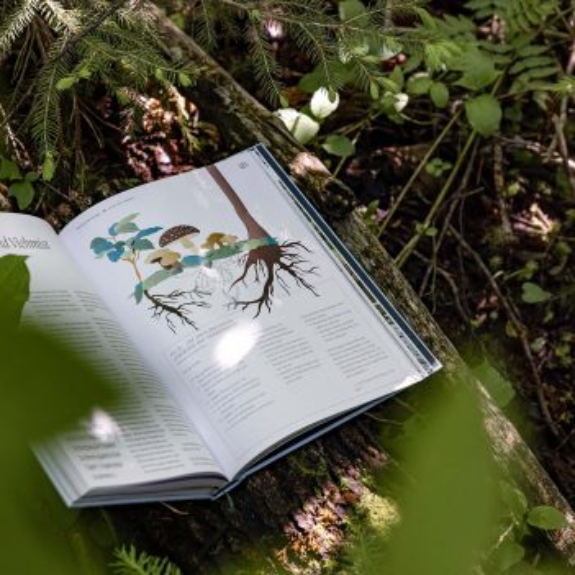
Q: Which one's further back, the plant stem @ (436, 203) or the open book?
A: The plant stem
